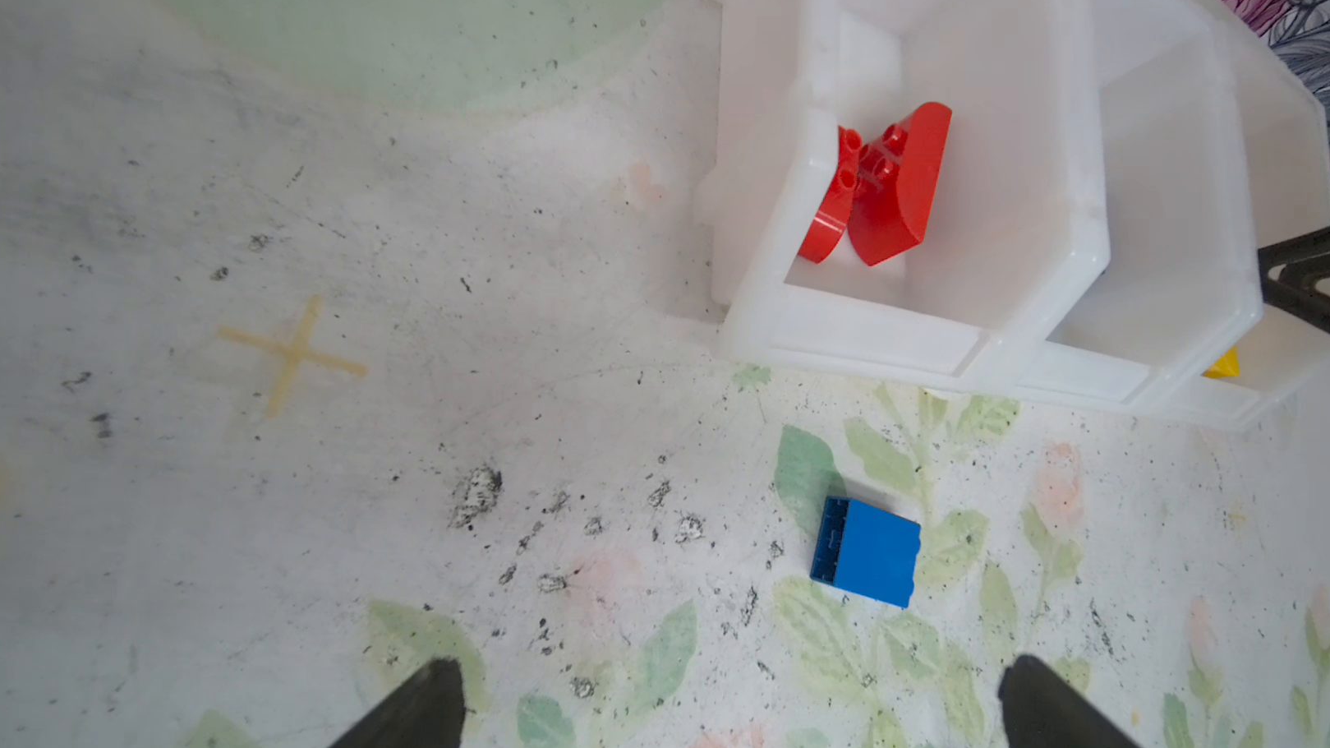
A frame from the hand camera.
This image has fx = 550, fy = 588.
Operator: Seen through the back of a slide of this image, which side holds the blue lego near (867, 542), right or left?
Robot: left
Operator: Moving the blue lego near (867, 542) which way, left or right, would make it more off-centre in the picture?
Robot: right
